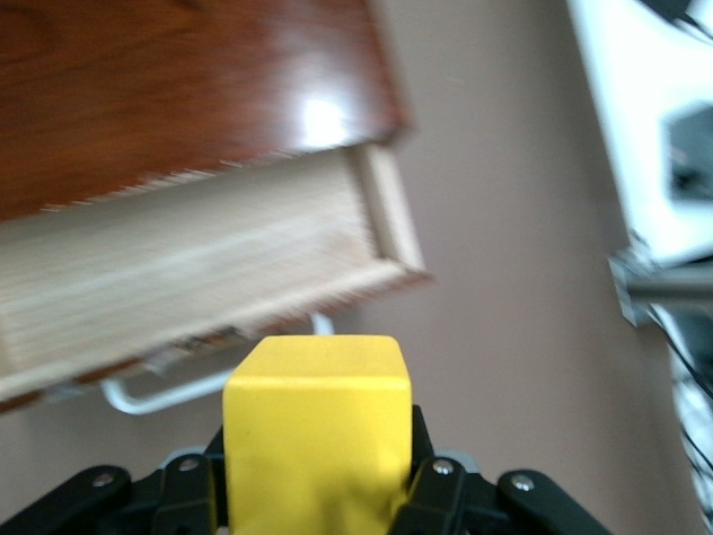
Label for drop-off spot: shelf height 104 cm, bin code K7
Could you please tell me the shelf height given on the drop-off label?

The shelf height on the label is 104 cm.

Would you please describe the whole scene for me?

A yellow block is held between black gripper fingers at the bottom of the view. Behind it is a glossy reddish-brown wooden piece of furniture with an open, empty-looking drawer that has a metal handle. A plain brownish-grey surface lies beyond, with a white surface and some dark cables at the right edge.

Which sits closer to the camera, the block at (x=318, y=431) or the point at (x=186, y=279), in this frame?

the block

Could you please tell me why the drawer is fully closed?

Actually, the drawer is open.

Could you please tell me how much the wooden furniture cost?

Sorry, the photo can't show its price.

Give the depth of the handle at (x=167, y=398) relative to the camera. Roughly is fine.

about 12 inches

